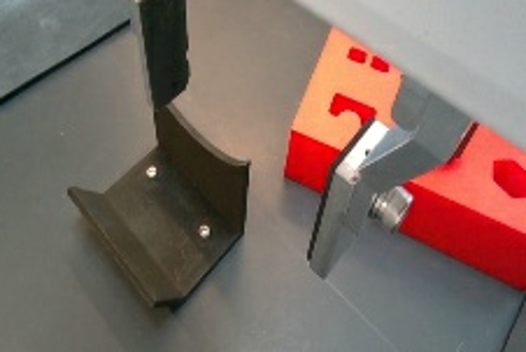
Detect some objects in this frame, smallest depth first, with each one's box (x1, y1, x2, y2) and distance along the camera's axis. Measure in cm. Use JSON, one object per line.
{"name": "red block", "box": [286, 30, 526, 291], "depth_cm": 29.8}
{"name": "black metal bracket", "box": [67, 107, 249, 308], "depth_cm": 34.5}

